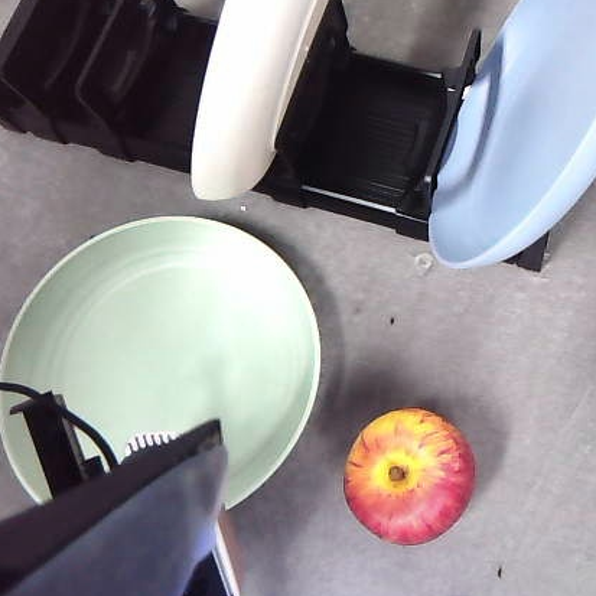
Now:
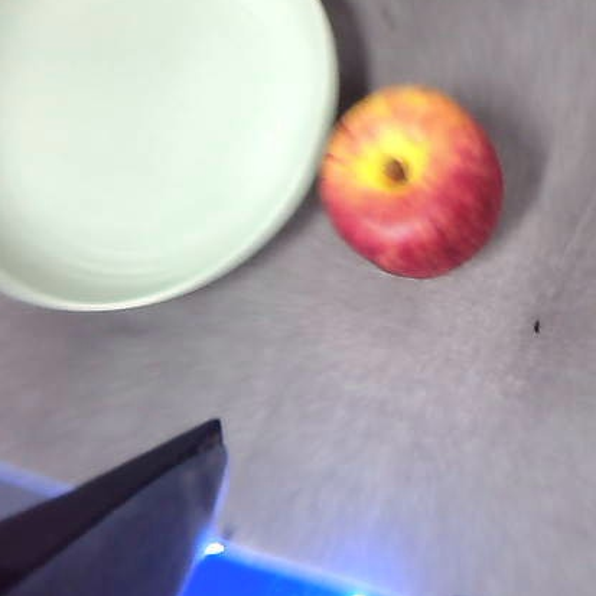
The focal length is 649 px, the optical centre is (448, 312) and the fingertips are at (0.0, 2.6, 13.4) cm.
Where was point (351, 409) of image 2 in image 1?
out of view
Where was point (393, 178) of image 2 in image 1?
[396, 479]
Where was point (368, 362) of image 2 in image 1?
out of view
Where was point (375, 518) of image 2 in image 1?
out of view
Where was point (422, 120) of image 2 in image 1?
[418, 438]
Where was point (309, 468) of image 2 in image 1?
out of view
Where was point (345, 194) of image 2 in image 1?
[363, 492]
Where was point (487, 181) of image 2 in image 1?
[463, 484]
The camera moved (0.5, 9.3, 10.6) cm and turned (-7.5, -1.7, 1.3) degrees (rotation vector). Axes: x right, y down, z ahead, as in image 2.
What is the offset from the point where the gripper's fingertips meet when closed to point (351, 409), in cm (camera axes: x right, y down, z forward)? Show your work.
Same point in image 1: out of view, so can't triangulate
Estimated depth ≈ 29.1 cm
Right of the camera = (x - centre x) × depth / focal length = (351 - 448) × 29.1 / 649 = -4.3 cm
Down from the camera = (y - centre y) × depth / focal length = (409 - 312) × 29.1 / 649 = 4.3 cm
Offset = (right, down, depth) - fingertips = (-4.3, 4.3, 29.1) - (0.0, 2.6, 13.4) = (-4.3, 1.7, 15.7) cm
Between the fingers? no
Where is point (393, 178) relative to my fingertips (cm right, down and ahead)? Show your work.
Same point in image 1: (396, 479)
Lens distortion: small
Corrected for the turn = (396, 479) rotated by (7.5, 1.7, -1.3) degrees = (419, 392)
Shift in y = 392 - 178 = 214 px
Pixels from centre = 392 - 312 = 80 px
Depth = (focal length × move down - pixels from centre × move ahead) / shift = (649 × 9.3 - 80 × 10.6) / 214 = (6035.7 - 848) / 214 = 5187.7 / 214 = 24.2 cm
Right of the camera = (x - centre x) × depth / focal length = (393 - 448) × 24.2 / 649 = -2.1 cm
Down from the camera = (y - centre y) × depth / focal length = (178 - 312) × 24.2 / 649 = -5.0 cm
Offset = (right, down, depth) - fingertips = (-2.1, -5.0, 24.2) - (0.0, 2.6, 13.4) = (-2.1, -7.6, 10.8) cm
Between the fingers? no
